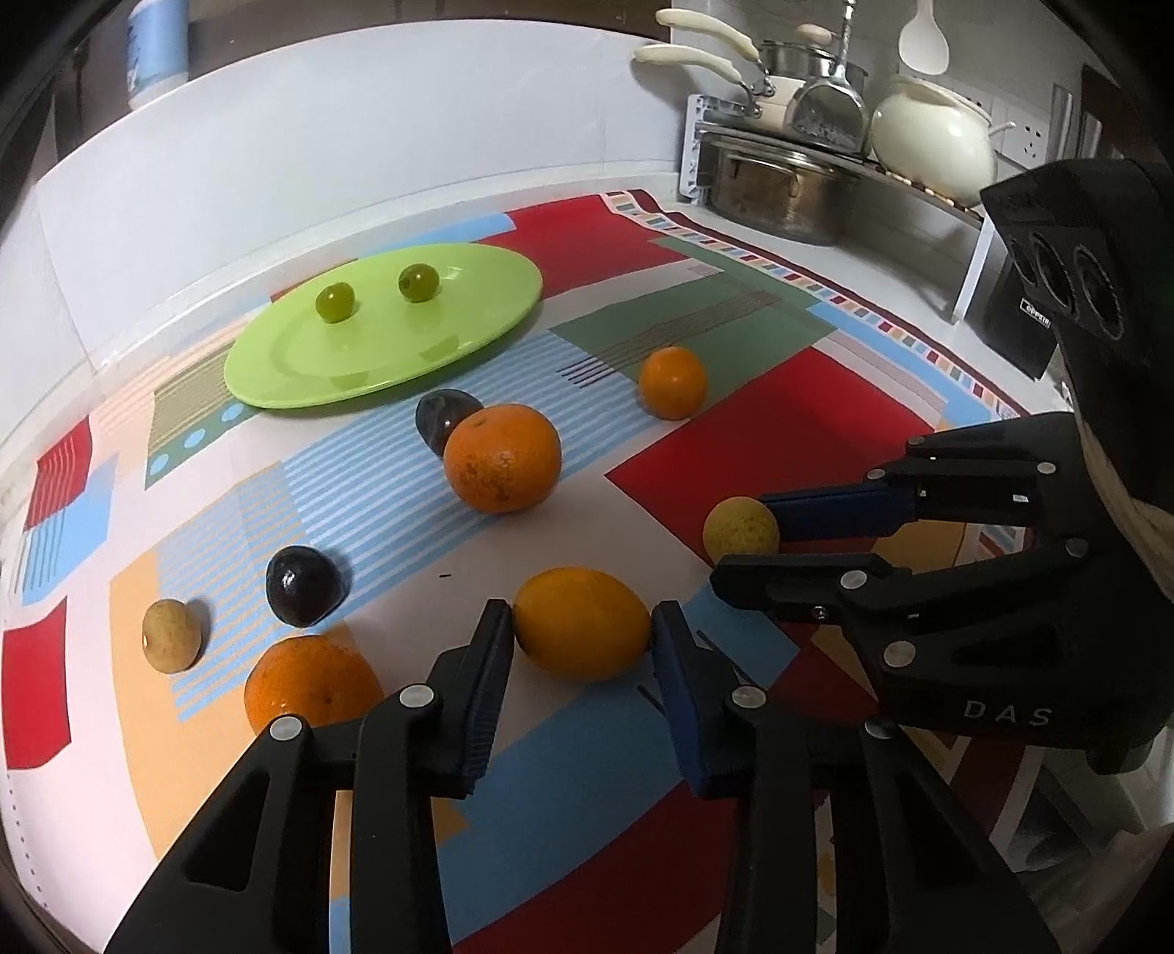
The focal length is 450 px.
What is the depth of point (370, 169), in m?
0.285
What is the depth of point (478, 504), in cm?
14.8
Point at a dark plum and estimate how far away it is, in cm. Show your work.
Pixel: (441, 419)
Edges: (422, 440), (461, 390)
Apparent size = √((461 - 422)² + (440 - 390)²) = 63 px
Actual size ≈ 2.5 cm
Depth = focal length · actual size / apparent size = 450 · 2.5 / 63 = 17.9 cm
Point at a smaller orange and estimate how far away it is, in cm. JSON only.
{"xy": [672, 382], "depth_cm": 18.3}
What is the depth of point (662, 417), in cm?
19.8
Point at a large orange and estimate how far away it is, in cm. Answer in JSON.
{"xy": [503, 457], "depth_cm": 14.1}
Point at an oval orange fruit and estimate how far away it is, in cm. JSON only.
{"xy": [582, 622], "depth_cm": 10.5}
